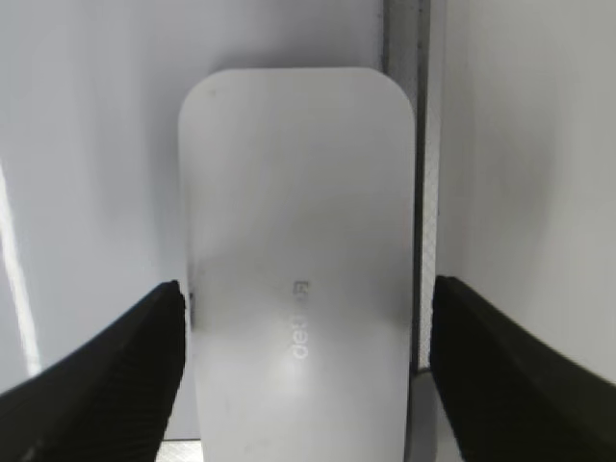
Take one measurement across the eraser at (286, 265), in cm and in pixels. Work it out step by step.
True size ≈ 6.3 cm
Endpoints: (188, 265), (411, 265)
Size in the image = 411 - 188 = 223 px
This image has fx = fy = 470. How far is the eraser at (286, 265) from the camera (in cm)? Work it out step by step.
Depth = focal length · true size / size in the image = 470 · 6.3 / 223 = 13.3 cm
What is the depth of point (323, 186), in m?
0.131
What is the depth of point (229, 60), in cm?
14.6
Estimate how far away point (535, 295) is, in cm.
17.0
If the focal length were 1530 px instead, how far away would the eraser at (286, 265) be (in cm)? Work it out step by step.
Depth = focal length · true size / size in the image = 1530 · 6.3 / 223 = 43.2 cm
